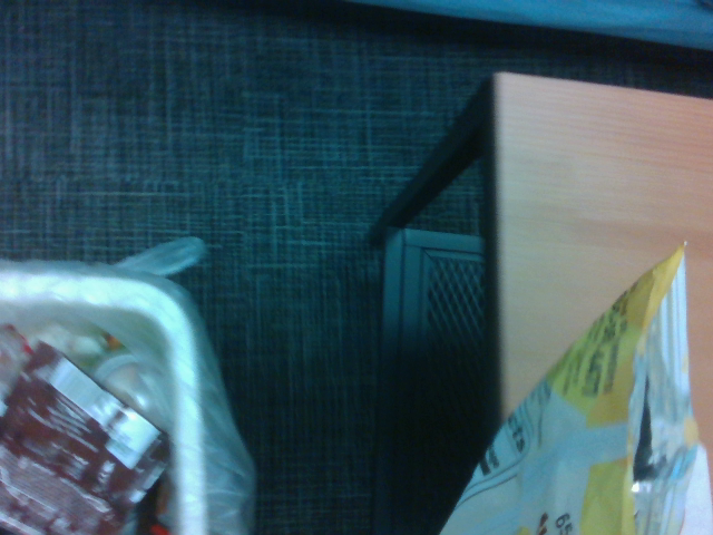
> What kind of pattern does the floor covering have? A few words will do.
fine woven crosshatch lines
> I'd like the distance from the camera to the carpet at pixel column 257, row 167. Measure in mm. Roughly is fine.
818 millimetres
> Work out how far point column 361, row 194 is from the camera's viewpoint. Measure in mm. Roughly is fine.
832 millimetres
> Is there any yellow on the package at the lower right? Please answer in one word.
Yes
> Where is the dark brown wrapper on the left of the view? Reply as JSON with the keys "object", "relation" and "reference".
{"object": "brown wrapper", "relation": "in", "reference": "trash bin"}
